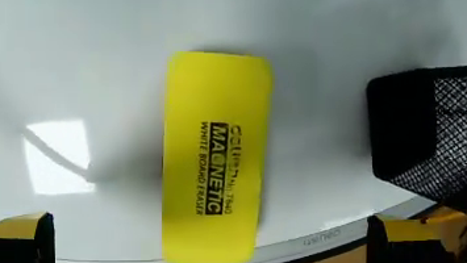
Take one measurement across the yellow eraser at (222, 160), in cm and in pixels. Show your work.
Real size ≈ 4.7 cm
Edges: (163, 156), (263, 164)
Apparent size = √((263 - 163)² + (164 - 156)²) = 100 px
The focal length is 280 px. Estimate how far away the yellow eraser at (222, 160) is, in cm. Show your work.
Distance = focal length × real size / apparent size = 280 × 4.7 / 100 = 13.2 cm
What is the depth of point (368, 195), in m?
0.17
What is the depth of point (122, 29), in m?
0.15
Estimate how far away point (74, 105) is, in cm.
14.3
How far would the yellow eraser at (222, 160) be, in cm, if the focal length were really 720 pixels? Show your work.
Distance = focal length × real size / apparent size = 720 × 4.7 / 100 = 33.8 cm
